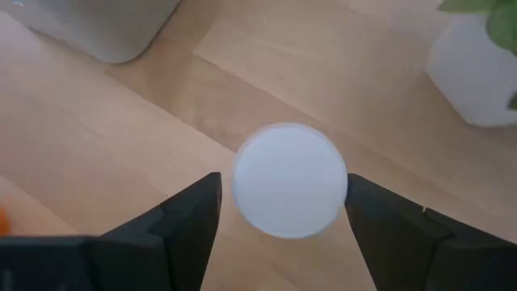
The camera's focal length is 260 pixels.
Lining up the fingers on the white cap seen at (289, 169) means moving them 0.3 cm to the right and 0.9 cm up.
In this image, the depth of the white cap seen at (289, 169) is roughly 10.8 cm.
